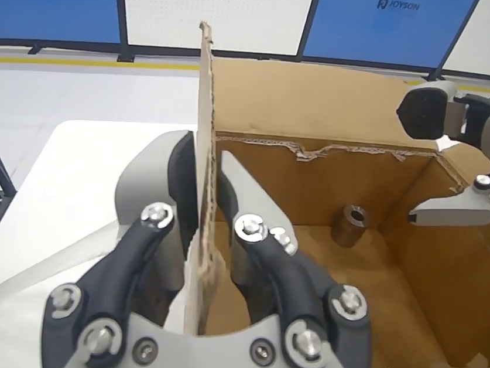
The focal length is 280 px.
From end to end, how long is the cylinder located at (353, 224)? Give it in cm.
5.7 cm.
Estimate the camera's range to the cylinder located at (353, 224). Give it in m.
0.355 m.
